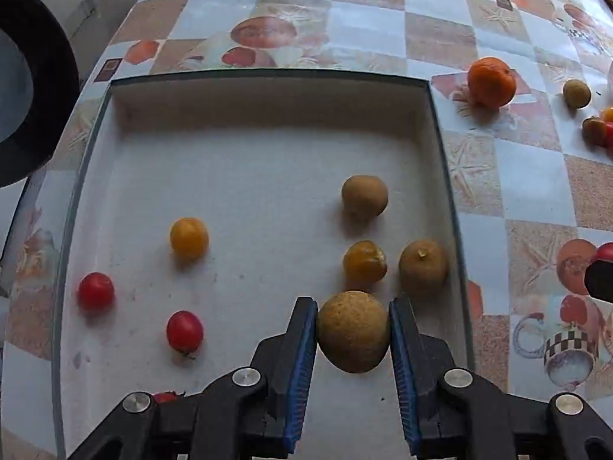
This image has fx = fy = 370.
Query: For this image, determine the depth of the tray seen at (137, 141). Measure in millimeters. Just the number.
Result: 210
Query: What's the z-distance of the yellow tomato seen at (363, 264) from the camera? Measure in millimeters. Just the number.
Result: 182
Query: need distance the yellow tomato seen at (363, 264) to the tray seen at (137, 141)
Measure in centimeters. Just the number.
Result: 16.8
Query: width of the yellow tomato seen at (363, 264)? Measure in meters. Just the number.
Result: 0.022
